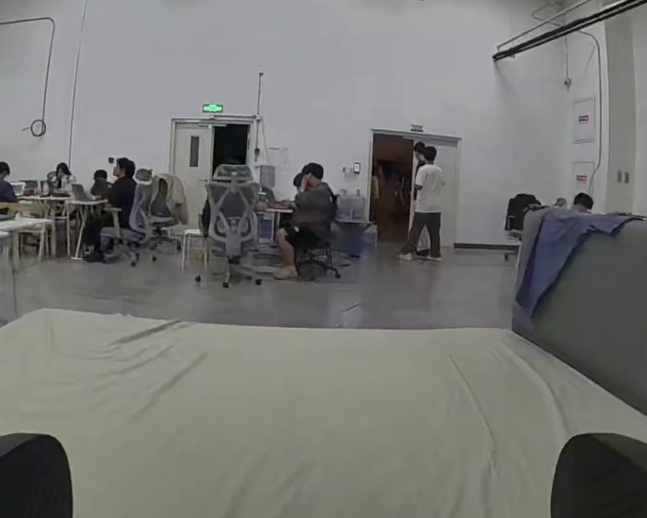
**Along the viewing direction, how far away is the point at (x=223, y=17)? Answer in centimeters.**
670.9 cm

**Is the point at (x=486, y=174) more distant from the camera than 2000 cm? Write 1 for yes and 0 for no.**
0

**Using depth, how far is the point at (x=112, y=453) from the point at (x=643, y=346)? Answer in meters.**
1.330 m

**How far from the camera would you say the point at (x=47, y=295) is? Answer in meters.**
3.277 m

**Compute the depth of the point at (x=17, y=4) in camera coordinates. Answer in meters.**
6.060 m

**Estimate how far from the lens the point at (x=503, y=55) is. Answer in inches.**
273.6 in

